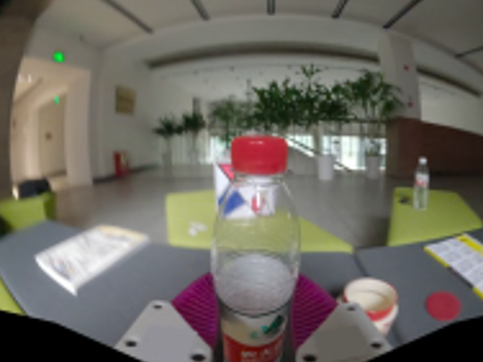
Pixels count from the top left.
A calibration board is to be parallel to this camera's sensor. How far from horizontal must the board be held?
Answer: About 80°.
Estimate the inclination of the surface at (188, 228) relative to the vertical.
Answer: About 89°.
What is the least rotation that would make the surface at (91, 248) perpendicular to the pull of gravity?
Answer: About 1°.
